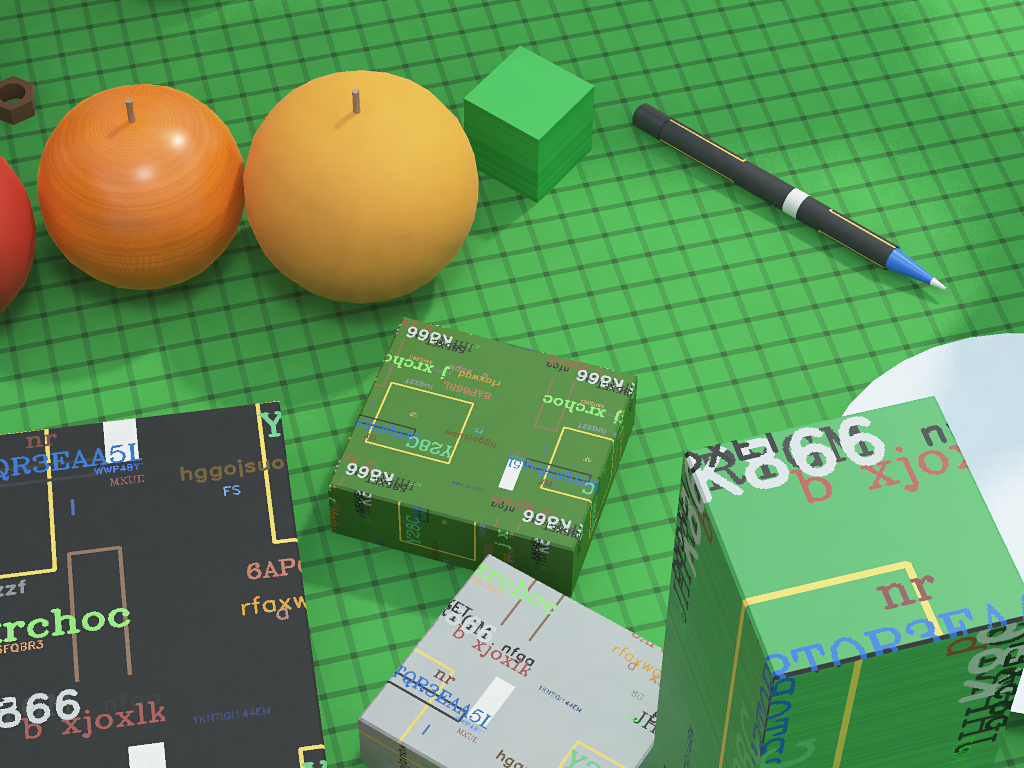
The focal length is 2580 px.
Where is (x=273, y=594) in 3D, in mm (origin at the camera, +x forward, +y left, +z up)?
(836, 77, -68)

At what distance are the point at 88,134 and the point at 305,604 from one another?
7.51 inches

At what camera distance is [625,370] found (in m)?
0.924

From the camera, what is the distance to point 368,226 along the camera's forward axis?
0.887m

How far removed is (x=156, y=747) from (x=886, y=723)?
25.5 centimetres

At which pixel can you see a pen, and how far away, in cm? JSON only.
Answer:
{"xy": [779, 193], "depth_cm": 96.5}

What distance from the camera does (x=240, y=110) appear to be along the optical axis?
100.1cm

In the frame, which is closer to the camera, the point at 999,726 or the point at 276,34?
the point at 999,726

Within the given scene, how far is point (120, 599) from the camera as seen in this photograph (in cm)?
83.4

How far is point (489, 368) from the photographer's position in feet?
2.913

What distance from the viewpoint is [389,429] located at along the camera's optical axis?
87.1 centimetres

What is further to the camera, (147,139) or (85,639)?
(147,139)

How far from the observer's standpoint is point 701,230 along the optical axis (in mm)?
965

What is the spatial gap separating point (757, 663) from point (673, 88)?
422 mm

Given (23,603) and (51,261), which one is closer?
(23,603)

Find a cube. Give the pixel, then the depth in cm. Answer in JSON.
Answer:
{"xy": [529, 123], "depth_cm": 95.1}

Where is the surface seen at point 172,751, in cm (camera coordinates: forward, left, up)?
(80.0, 10.5, -11.4)

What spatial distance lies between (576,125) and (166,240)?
0.543ft

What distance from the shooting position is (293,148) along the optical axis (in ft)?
2.927
